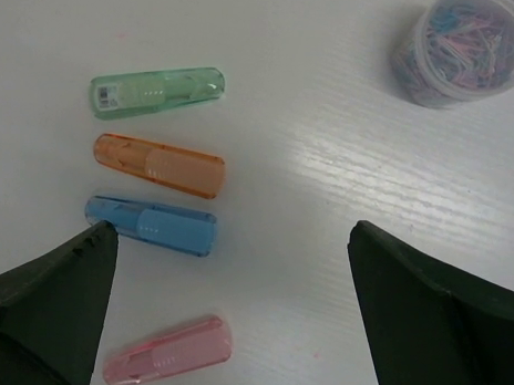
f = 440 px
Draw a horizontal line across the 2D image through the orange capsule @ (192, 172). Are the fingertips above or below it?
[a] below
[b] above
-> a
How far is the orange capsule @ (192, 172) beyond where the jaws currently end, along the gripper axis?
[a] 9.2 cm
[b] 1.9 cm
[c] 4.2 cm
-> a
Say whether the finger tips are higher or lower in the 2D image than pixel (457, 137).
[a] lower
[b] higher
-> a
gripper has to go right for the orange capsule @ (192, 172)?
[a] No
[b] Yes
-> a
